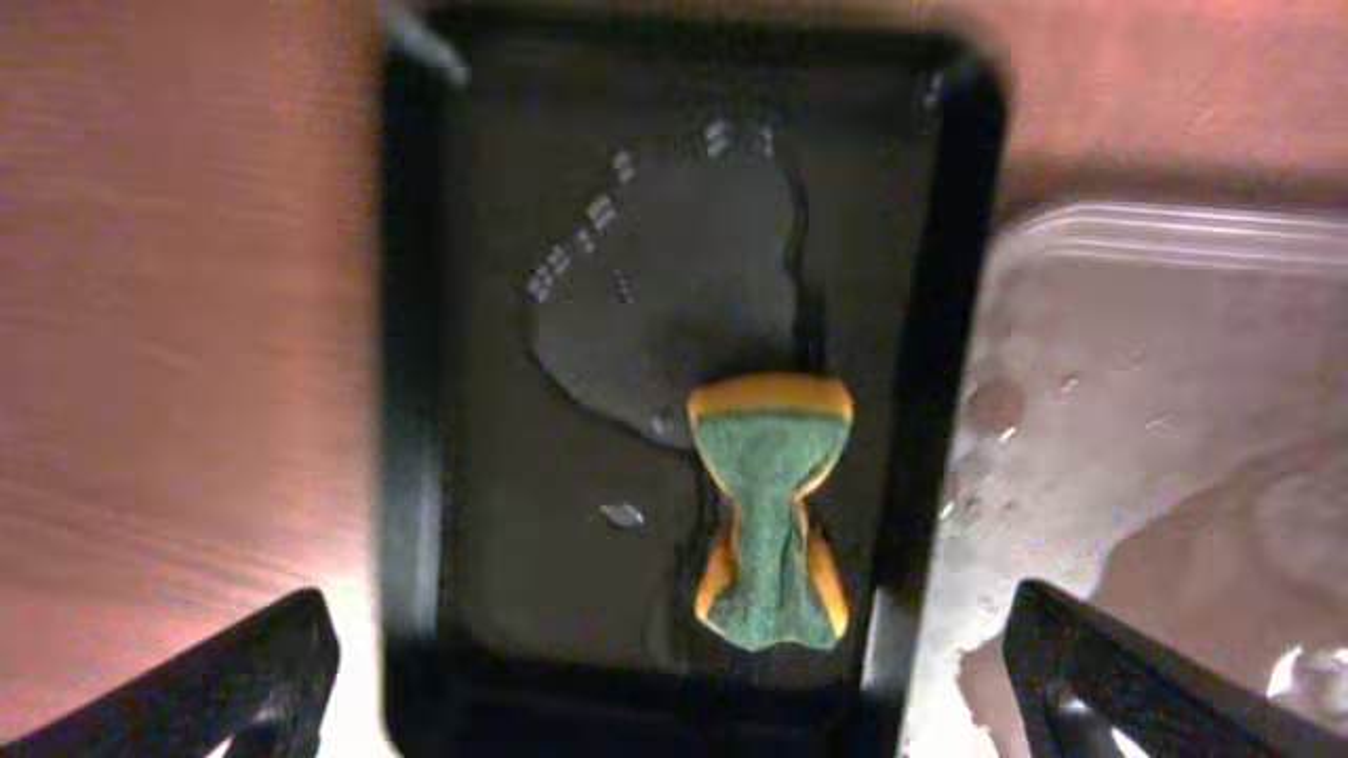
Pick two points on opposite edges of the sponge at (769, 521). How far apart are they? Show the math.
True size ≈ 9.6 cm
Edge pixels: (769, 373), (769, 645)
Size in the image = 645 − 373 = 272 px
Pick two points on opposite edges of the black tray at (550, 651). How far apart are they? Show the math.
True size ≈ 19.9 cm
Edge pixels: (384, 381), (956, 386)
Size in the image = √((956 − 384)² + (386 − 381)²) = 572 px
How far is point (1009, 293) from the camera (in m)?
0.23
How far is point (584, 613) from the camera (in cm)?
27.2
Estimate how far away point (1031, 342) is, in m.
0.24
